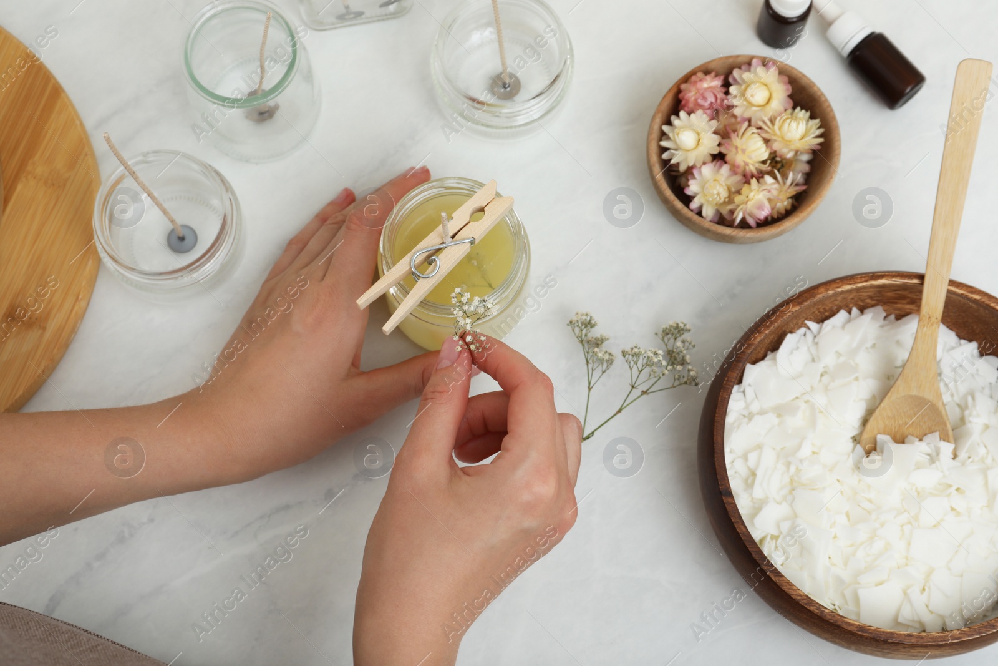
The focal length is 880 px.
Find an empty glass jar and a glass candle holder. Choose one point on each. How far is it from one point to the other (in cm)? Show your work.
Empty glass jar: at (152, 229), depth ≈ 45.6 cm
Glass candle holder: at (470, 274), depth ≈ 40.2 cm
Gap across the image ≈ 16.9 cm
Depth gap = 45.6 - 40.2 = 5.4 cm
Straight-line distance = sqrt(gap across the image^2 + depth gap^2) = sqrt(16.9^2 + 5.4^2) = 17.7 cm
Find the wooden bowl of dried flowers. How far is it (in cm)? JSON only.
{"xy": [743, 149], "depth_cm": 42.4}
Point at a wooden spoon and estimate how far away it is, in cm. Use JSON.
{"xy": [952, 191], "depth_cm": 40.2}
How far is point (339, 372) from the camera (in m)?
0.43
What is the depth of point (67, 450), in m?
0.41
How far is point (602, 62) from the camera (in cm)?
47.4
